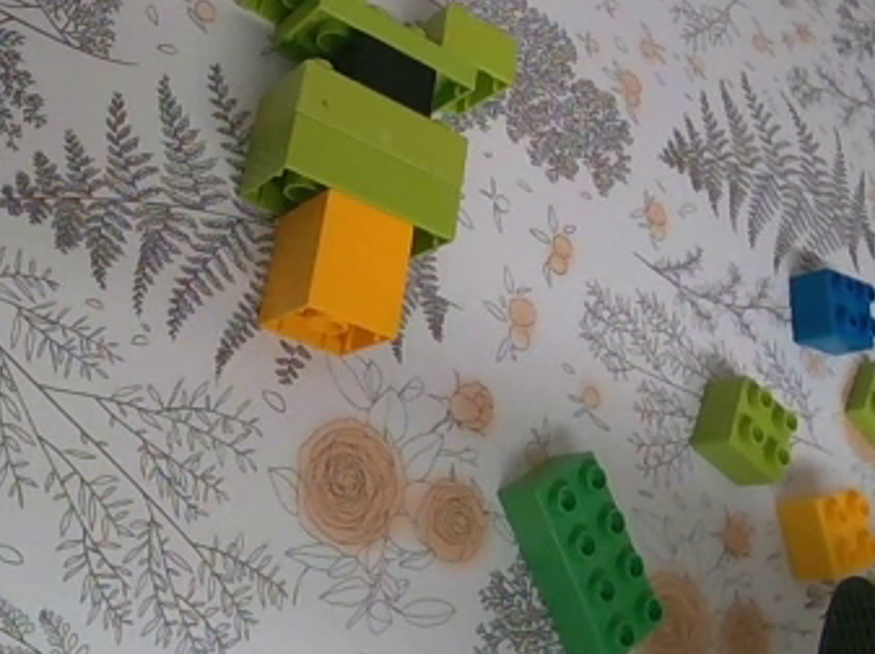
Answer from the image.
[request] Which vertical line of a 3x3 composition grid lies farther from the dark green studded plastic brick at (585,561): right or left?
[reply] left
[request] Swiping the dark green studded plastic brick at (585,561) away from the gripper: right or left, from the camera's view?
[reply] right
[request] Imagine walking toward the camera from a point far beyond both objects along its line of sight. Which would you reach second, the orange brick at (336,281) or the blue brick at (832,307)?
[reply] the orange brick
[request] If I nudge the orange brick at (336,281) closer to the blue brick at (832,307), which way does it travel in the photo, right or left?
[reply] right
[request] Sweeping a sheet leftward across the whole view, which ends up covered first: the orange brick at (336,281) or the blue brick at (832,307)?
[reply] the blue brick
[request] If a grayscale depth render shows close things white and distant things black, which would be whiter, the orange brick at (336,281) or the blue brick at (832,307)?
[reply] the orange brick
